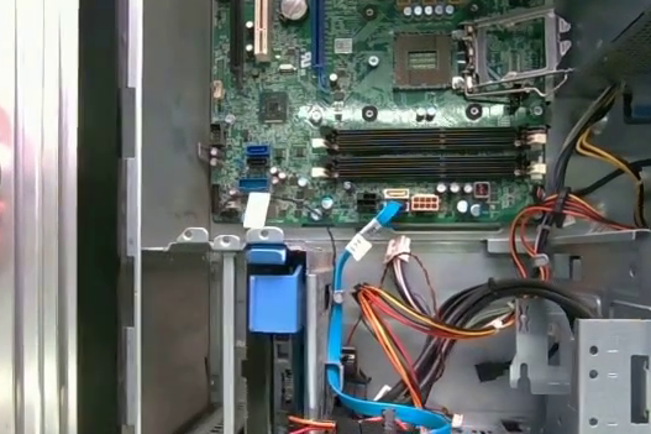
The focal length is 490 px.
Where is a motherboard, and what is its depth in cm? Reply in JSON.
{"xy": [383, 73], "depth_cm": 35.8}
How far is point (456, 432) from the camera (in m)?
0.349
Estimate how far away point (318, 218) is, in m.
0.361
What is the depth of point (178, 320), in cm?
32.2
